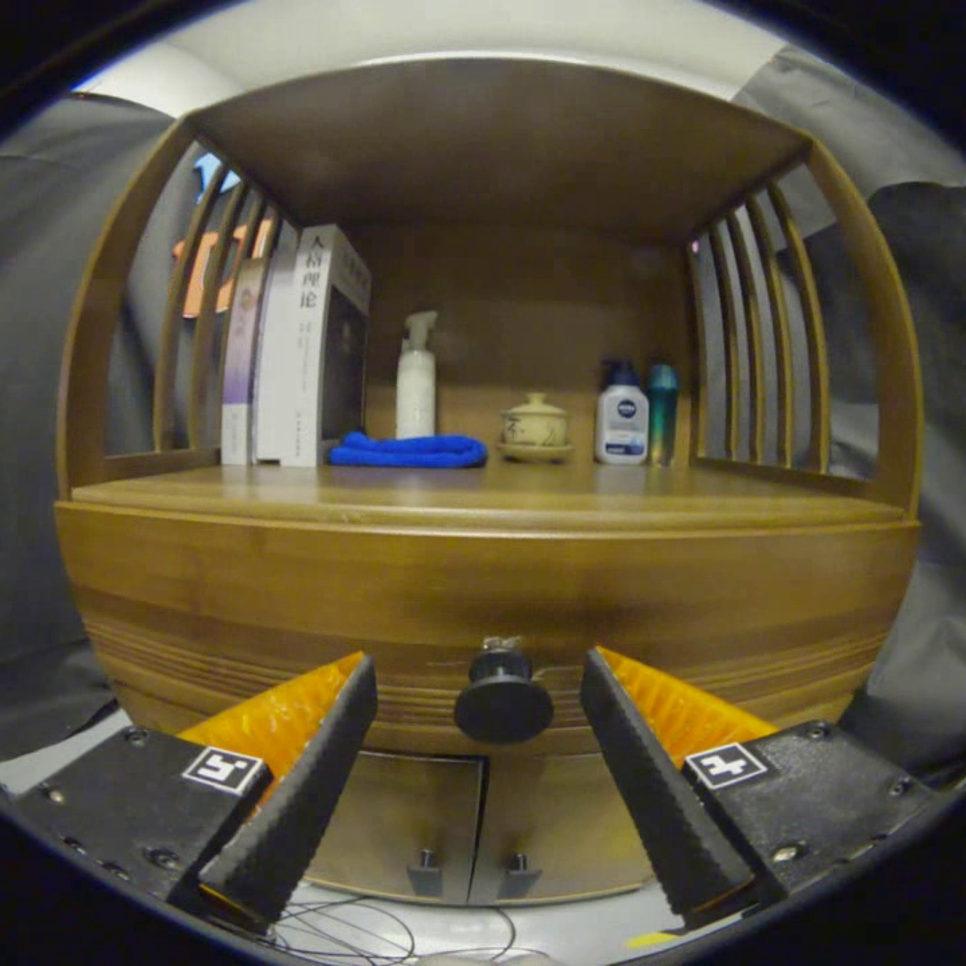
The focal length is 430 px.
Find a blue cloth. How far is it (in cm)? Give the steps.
Location: (430, 451)
Edge pixels: (334, 447), (486, 452)
Size in the image = √((486 - 334)² + (452 - 447)²) = 152 px
Physical size ≈ 13.5 cm
Distance from the camera = focal length × physical size / size in the image = 430 × 13.5 / 152 = 38.2 cm
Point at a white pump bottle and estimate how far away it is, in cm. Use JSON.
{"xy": [417, 370], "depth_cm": 46.3}
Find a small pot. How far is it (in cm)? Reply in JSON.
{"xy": [537, 424], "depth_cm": 43.6}
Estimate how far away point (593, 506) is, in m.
0.201
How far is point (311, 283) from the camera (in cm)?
33.1
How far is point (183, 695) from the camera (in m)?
0.176
